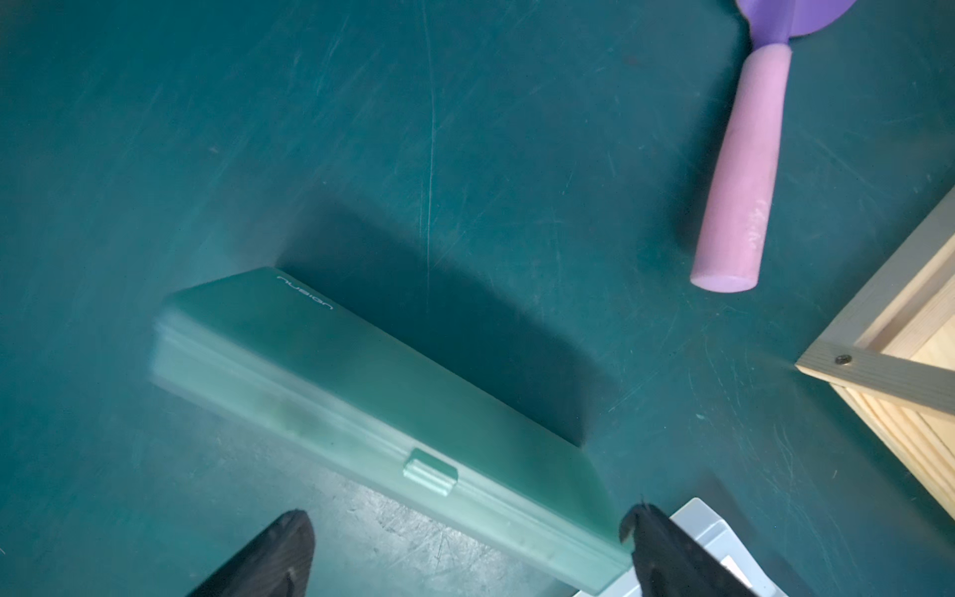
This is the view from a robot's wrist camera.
tcp to the green case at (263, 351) along the approach axis, how far
Reply in plain English. -> The axial distance from the jaws to the green case is 27 millimetres.
Is the target, the green case, left or right of where the fingers are? Reply in plain English. -> Aligning the TCP with the green case requires a shift to the left.
How much up-down offset separates the green case from the TCP's approach line in the tool frame? Reply in plain English. -> In the wrist camera image, the vertical offset of the green case from the gripper's pointing line is 31 millimetres up.
